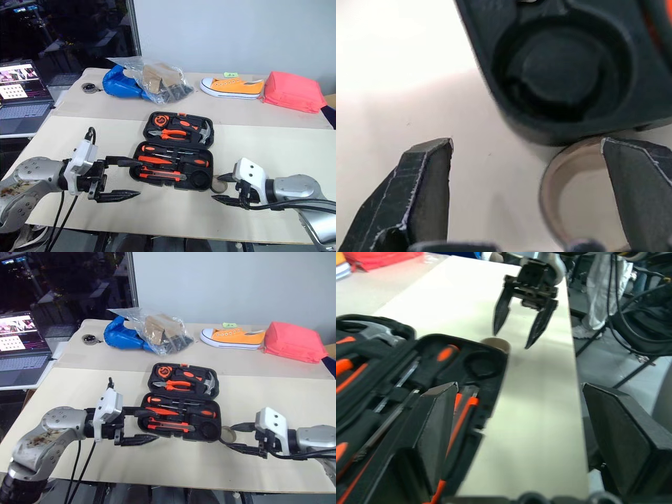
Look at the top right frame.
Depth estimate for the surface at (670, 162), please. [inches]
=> 3.1 inches
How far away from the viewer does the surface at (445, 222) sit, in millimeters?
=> 110 millimeters
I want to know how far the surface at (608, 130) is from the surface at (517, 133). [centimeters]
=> 3.8 centimeters
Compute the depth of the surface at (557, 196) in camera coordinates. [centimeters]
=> 13.3 centimeters
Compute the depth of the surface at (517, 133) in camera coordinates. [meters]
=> 0.142 meters
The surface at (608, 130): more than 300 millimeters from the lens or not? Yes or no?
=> No
